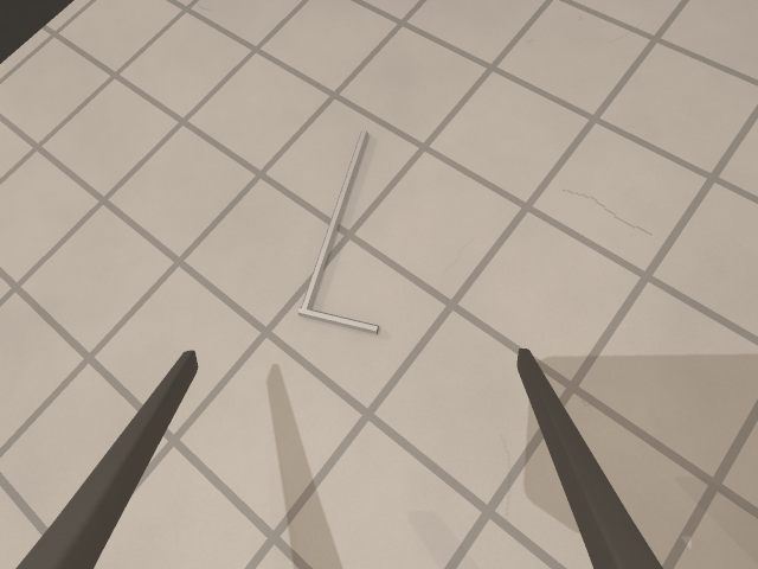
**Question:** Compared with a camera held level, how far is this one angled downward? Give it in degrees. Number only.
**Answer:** 68

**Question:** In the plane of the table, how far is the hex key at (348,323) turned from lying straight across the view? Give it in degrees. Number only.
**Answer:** 74

